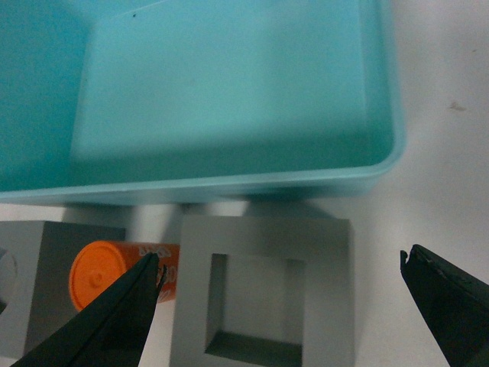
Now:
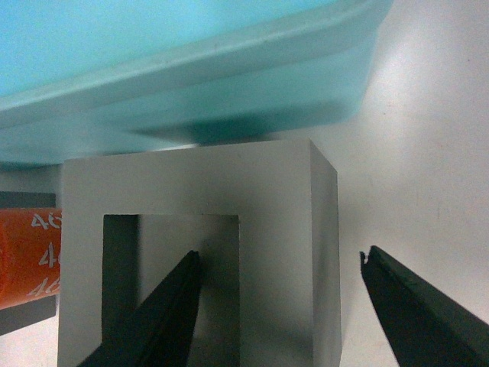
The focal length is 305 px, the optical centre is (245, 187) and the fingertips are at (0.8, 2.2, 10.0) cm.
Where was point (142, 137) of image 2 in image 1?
[218, 197]
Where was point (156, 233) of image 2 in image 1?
[239, 267]
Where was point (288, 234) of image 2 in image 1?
[337, 274]
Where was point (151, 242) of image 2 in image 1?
[236, 273]
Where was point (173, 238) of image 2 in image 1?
[252, 271]
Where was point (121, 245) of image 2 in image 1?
[218, 273]
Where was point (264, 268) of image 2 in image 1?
[322, 294]
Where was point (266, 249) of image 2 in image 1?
[323, 282]
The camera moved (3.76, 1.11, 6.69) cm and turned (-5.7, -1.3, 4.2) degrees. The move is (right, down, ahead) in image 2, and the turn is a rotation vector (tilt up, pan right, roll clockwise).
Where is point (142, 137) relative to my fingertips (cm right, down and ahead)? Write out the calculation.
Same point in image 1: (218, 197)
Lens distortion: small
With the camera's turn undone = (218, 197) rotated by (5.7, 1.3, -4.2) degrees = (225, 168)
Shift in x = 225 − 142 = 83 px
Pixels from centre = 225 − 245 = -20 px
Depth = (focal length × move right − pixels from centre × move ahead) ÷ shift = (305 × 3.76 − (-20) × 6.69) ÷ 83 = (1146.8 − (-133.8)) ÷ 83 = 1280.6 ÷ 83 = 15.4 cm
Right of the camera = (x − centre x) × depth ÷ focal length = (142 − 245) × 15.4 ÷ 305 = -5.2 cm
Down from the camera = (y − centre y) × depth ÷ focal length = (137 − 187) × 15.4 ÷ 305 = -2.5 cm
From the fingertips = (right, down, depth) − fingertips = (-5.2, -2.5, 15.4) − (0.8, 2.2, 10.0) = (-6.0, -4.7, 5.4) cm
Would the fingertips close on that exact spot? no
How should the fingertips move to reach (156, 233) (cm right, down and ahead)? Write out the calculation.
Same point in image 1: (239, 267)
Lens distortion: small
With the camera's turn undone = (239, 267) rotated by (5.7, 1.3, -4.2) degrees = (251, 235)
Shift in x = 251 − 156 = 95 px
Pixels from centre = 251 − 245 = 6 px
Depth = (focal length × move right − pixels from centre × move ahead) ÷ shift = (305 × 3.76 − 6 × 6.69) ÷ 95 = (1146.8 − 40.14) ÷ 95 = 1106.66 ÷ 95 = 11.6 cm
Right of the camera = (x − centre x) × depth ÷ focal length = (156 − 245) × 11.6 ÷ 305 = -3.4 cm
Down from the camera = (y − centre y) × depth ÷ focal length = (233 − 187) × 11.6 ÷ 305 = 1.7 cm
From the fingertips = (right, down, depth) − fingertips = (-3.4, 1.7, 11.6) − (0.8, 2.2, 10.0) = (-4.2, -0.5, 1.6) cm
Would the fingertips close on that exact spot? no
